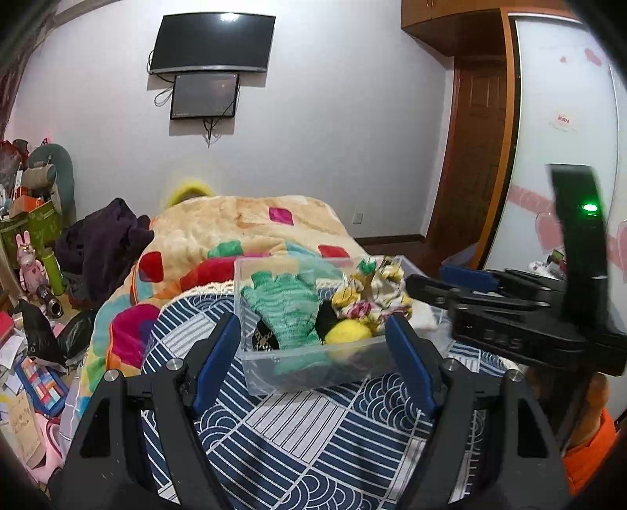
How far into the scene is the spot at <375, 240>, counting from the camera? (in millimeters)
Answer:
~2132 mm
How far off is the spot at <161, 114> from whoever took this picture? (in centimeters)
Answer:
~103.8 cm
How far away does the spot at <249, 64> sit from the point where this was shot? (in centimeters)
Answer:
~105.5 cm
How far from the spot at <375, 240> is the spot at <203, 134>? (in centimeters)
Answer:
~164.0 cm
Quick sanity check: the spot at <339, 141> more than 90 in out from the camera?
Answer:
No
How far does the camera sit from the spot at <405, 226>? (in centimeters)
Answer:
~223.2 cm
